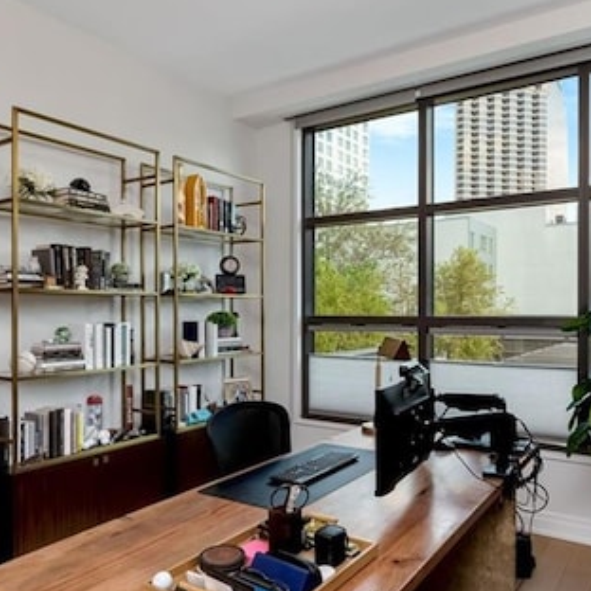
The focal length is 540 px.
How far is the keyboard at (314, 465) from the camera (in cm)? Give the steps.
Edges: (274, 486), (355, 452)
Real size ≈ 34.1 cm
Size in pixels = √((355 − 274)² + (486 − 452)²) = 88 px
Distance = focal length × real size / size in pixels = 540 × 34.1 / 88 = 209.2 cm
